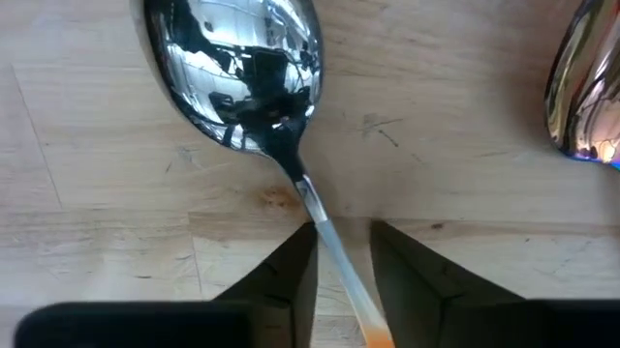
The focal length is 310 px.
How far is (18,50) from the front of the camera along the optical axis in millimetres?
83

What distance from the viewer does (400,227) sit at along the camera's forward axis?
105 millimetres

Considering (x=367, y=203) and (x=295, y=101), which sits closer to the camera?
(x=295, y=101)

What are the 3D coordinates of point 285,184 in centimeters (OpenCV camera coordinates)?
(-0.9, 0.2, 9.9)

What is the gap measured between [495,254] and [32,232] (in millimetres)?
163

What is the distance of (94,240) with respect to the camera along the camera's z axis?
0.111 metres

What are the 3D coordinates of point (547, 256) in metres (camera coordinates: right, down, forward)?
(0.083, 0.028, 0.109)

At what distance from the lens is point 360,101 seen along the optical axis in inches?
3.44

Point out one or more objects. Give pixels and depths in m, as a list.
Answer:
- orange spoon (242, 77): 0.074 m

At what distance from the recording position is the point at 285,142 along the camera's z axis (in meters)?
0.084

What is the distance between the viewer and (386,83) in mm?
85

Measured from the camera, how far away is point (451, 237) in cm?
10.7

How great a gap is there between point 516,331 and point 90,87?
0.110 metres

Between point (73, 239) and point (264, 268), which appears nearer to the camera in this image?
point (264, 268)

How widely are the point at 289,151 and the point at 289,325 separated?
4.6 centimetres

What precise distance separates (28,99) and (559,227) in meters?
0.169

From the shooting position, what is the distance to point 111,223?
0.352 ft
